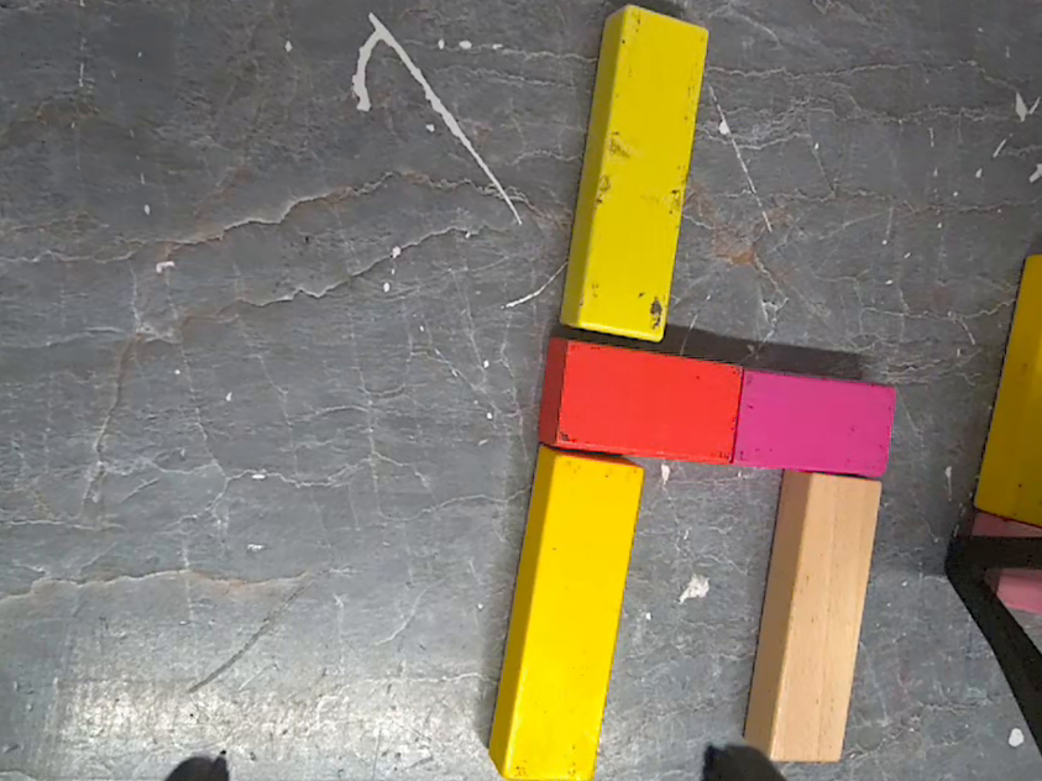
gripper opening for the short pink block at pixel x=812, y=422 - 28mm
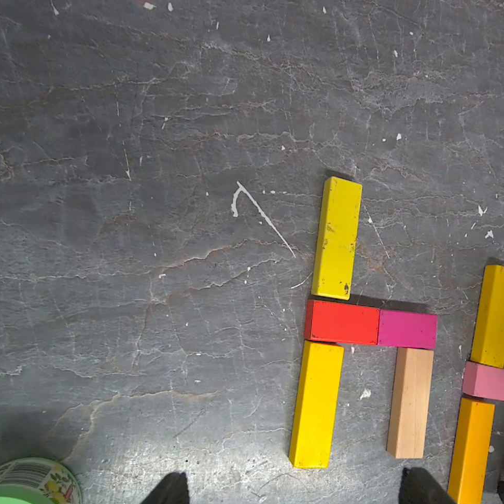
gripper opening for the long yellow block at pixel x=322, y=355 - 33mm
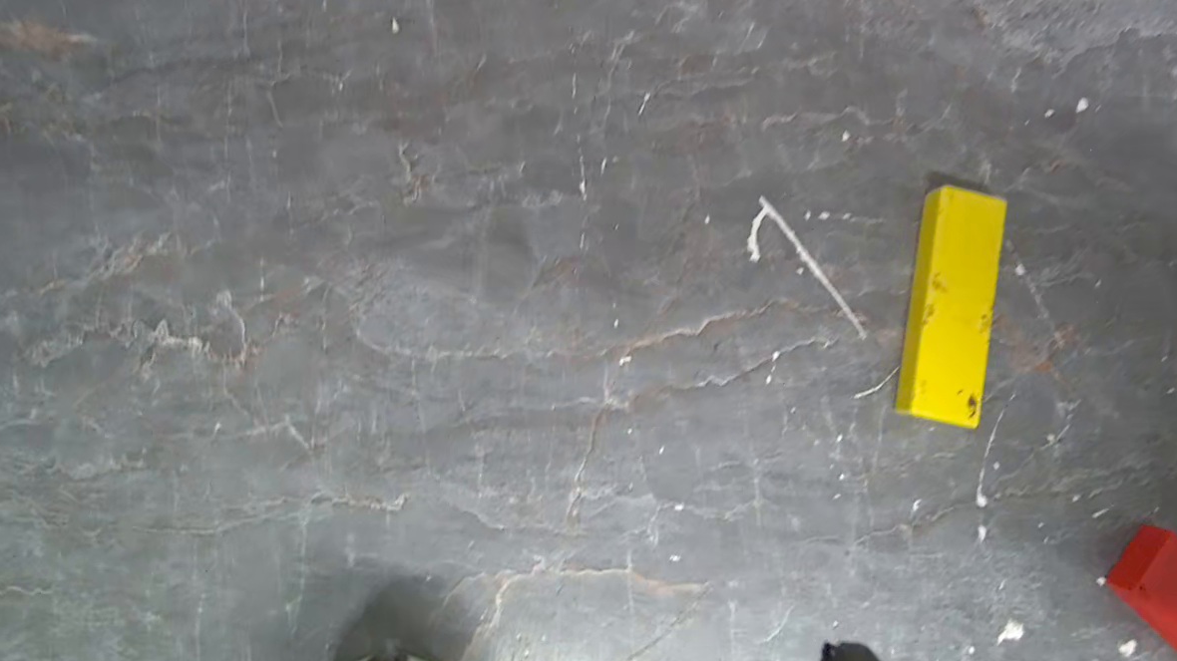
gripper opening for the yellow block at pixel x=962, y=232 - 33mm
